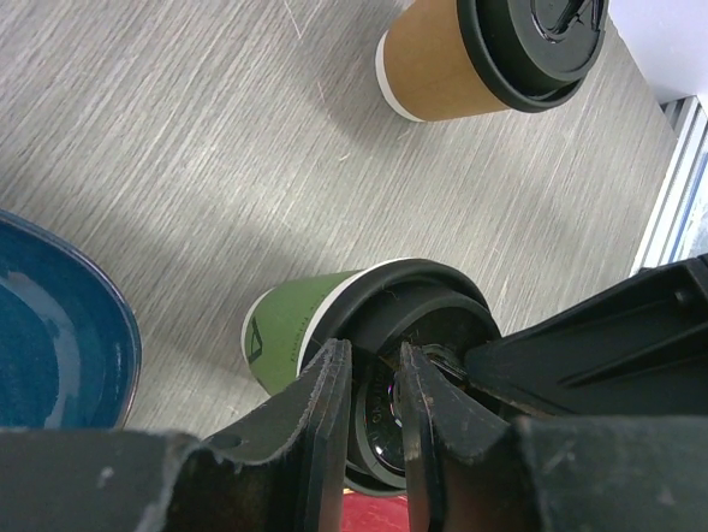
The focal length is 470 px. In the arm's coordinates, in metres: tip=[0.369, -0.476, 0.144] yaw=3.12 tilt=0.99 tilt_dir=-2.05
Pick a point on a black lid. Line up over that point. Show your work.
Black lid: at (533, 48)
Spot straight below the gripper: (371, 349)
Error right in the picture ≈ 0.093 m
Error up in the picture ≈ 0.124 m
Picture right, in the arm's axes = (cos(yaw), sin(yaw)) = (cos(3.12), sin(3.12)) = (-1.000, 0.022)
Picture up, in the arm's axes = (-sin(yaw), cos(yaw)) = (-0.022, -1.000)
Move = error right × picture right + error up × picture up = 0.093 × (-1.000, 0.022) + 0.124 × (-0.022, -1.000) = (-0.096, -0.122) m
New position = tip + move = (0.369, -0.476) + (-0.096, -0.122) = (0.273, -0.598) m
Distance to move = √((-0.096)² + (-0.122)²) = 0.155 m
Lined up to begin with (within 0.02 m)? 0.155 ≥ 0.02, so no
